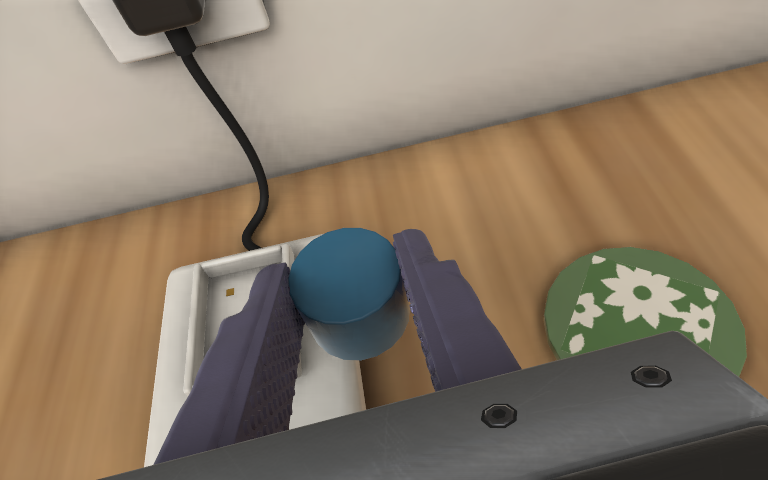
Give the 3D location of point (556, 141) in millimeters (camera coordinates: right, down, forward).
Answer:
(115, -66, 334)

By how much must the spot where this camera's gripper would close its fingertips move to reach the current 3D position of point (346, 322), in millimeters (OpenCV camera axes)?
(1, 13, -24)

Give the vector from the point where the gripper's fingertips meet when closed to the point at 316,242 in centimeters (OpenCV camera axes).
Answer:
(-1.1, -1.3, -0.2)

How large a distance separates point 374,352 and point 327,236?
0.045m

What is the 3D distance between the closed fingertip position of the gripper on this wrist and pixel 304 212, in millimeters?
156

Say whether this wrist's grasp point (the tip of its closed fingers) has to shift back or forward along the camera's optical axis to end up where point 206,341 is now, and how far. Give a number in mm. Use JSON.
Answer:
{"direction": "forward", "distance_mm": 64}

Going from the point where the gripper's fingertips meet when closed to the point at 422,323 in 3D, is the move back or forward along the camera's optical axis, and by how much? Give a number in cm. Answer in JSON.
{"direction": "back", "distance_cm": 6.9}

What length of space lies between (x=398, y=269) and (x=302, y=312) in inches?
1.38

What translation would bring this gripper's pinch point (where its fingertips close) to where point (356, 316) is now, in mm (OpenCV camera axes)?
(5, 11, -23)

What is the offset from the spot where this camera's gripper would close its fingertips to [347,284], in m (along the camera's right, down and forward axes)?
(0.001, 0.001, -0.016)

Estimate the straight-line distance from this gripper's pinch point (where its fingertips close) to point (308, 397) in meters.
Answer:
0.072

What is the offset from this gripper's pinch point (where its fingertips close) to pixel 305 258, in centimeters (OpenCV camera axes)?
(-1.5, -0.7, -0.6)

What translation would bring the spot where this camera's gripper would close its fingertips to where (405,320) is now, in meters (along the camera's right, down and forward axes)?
(0.021, 0.016, 0.001)

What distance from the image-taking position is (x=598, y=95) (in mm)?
353

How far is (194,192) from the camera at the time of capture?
362mm

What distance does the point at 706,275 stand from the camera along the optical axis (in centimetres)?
26.0

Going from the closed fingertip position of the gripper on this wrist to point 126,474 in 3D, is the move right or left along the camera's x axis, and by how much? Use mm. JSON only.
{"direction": "left", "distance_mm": 24}

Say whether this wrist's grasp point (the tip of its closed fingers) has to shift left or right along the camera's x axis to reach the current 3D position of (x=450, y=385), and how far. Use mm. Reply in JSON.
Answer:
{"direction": "right", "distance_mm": 26}

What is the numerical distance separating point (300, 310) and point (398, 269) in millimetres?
36

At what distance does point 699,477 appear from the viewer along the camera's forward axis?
0.165 feet
